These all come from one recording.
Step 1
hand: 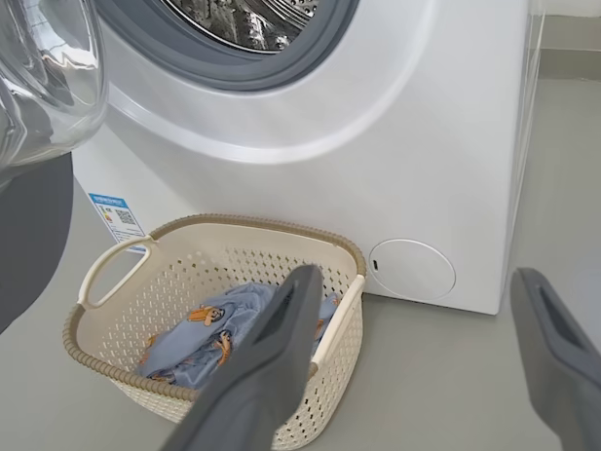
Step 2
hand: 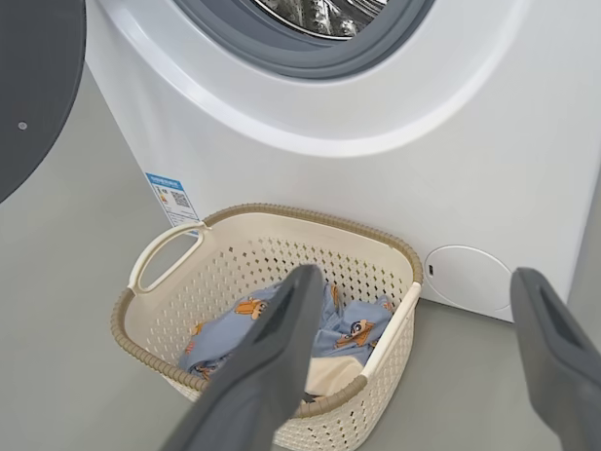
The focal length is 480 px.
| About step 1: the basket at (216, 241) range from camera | 62.8 cm |
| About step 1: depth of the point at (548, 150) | 80.1 cm |
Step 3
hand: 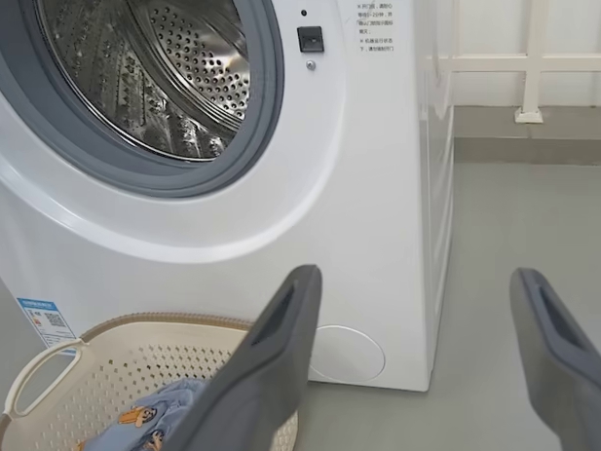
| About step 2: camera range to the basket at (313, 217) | 55.7 cm |
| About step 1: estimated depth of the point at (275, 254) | 60.3 cm |
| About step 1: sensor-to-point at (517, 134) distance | 37.6 cm |
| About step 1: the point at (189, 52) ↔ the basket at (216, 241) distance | 22.8 cm |
